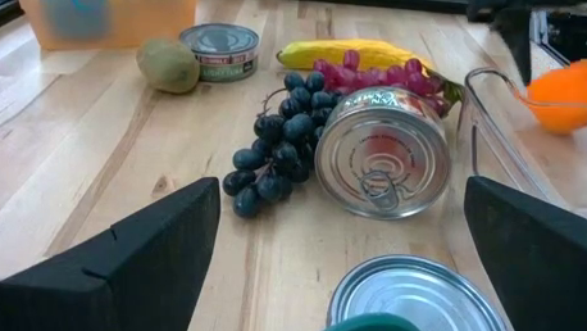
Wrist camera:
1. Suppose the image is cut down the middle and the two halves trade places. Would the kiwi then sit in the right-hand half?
Yes
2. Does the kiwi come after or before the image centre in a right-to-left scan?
After
